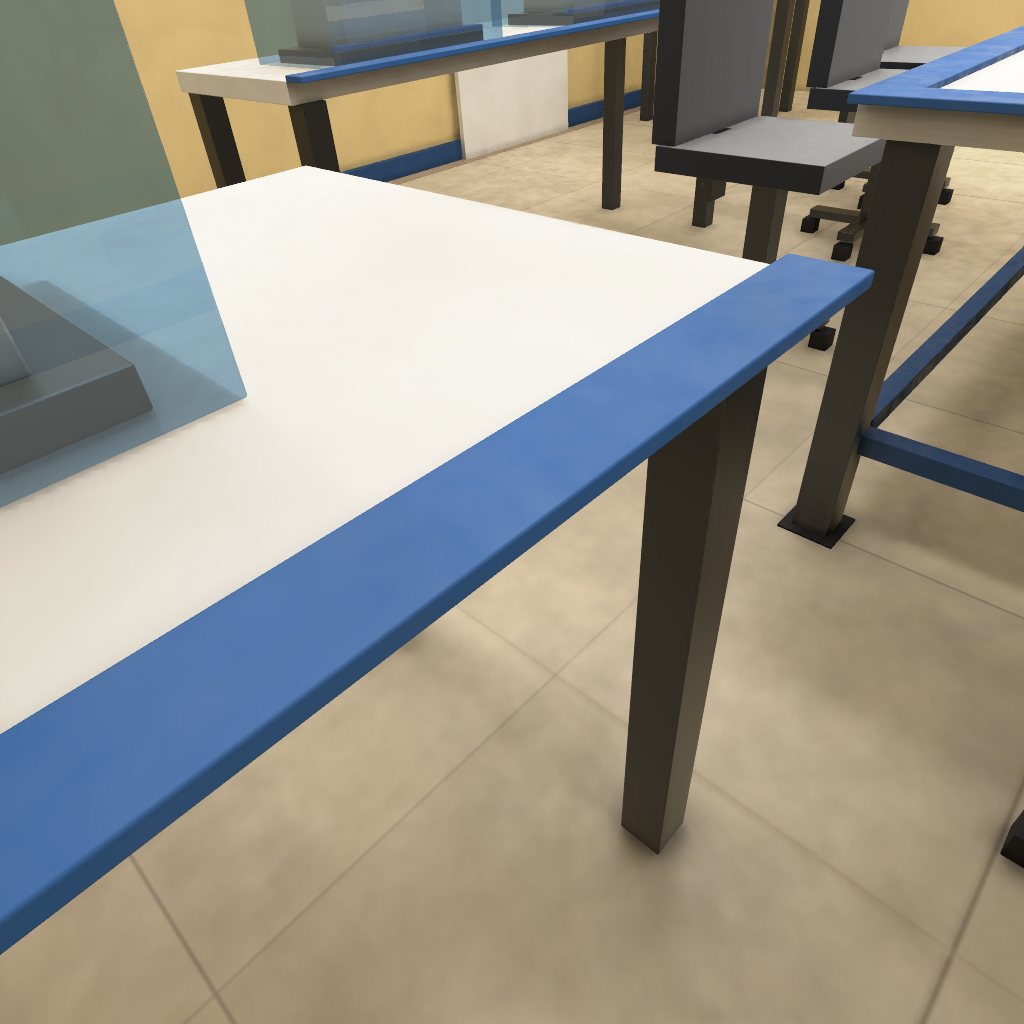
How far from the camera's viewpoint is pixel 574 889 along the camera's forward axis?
87.7 centimetres

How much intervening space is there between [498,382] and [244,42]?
3410mm

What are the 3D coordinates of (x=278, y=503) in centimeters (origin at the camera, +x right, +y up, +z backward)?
(-10.3, 0.4, -31.0)

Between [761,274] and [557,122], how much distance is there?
451.8 cm

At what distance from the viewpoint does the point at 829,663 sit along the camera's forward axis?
1.121 metres

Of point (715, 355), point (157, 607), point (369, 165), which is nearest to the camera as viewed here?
point (157, 607)

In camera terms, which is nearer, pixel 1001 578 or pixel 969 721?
pixel 969 721

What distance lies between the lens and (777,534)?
4.482 feet

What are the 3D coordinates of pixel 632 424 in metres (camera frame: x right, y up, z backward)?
(0.056, 0.041, -0.323)

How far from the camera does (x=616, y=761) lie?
1.010 meters

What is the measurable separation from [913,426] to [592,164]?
106.89 inches

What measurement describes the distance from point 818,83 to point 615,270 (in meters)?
2.317

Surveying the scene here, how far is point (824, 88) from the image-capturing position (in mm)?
2245

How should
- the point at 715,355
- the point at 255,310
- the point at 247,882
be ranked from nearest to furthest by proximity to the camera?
1. the point at 715,355
2. the point at 255,310
3. the point at 247,882

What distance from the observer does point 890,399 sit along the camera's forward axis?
4.307ft

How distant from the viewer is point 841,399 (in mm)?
1183

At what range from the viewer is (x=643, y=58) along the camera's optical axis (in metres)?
4.316

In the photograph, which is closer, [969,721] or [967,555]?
[969,721]

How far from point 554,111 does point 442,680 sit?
4.200 meters

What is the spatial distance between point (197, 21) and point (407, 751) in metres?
3.129

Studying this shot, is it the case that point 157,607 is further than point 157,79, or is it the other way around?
point 157,79

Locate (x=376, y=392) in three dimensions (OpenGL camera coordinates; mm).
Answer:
(-74, 66, -383)

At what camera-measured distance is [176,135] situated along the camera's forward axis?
2919 millimetres
